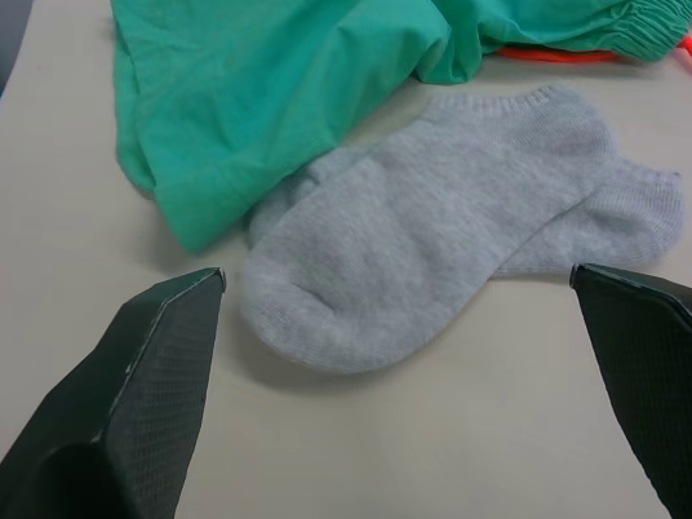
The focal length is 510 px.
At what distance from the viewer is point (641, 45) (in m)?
0.265

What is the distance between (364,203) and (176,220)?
0.074 m

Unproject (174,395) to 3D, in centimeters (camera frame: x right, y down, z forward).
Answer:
(-2.5, 2.0, 7.4)

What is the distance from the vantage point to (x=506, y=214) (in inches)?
7.54

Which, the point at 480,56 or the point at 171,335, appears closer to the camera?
the point at 171,335

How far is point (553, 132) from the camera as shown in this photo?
219mm

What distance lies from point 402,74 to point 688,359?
0.204 meters

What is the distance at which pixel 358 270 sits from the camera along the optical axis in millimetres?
177

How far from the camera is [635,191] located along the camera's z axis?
198 mm

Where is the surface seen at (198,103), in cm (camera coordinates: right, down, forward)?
(-7.2, -7.6, 24.3)

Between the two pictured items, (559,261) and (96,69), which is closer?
(559,261)

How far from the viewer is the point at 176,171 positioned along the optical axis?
224 mm

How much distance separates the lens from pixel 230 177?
202 millimetres

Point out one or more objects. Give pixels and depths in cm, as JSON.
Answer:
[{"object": "socks", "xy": [446, 222], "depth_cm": 18.9}]

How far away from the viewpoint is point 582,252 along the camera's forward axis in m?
0.188

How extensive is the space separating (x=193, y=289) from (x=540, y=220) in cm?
14.6

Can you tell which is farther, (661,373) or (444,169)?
(444,169)

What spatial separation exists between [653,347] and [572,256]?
4.65 inches
